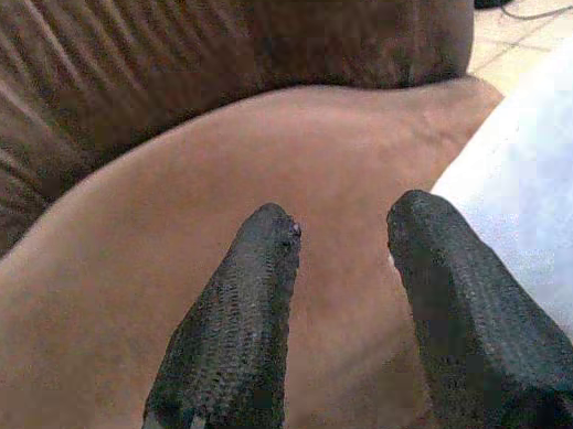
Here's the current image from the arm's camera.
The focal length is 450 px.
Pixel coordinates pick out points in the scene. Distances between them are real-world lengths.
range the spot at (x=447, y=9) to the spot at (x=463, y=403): 0.54 metres
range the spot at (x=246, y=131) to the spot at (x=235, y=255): 0.52 metres
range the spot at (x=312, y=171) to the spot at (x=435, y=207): 0.38 metres
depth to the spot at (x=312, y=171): 0.47 metres
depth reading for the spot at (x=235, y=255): 0.08 metres
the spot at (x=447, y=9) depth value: 0.50 metres
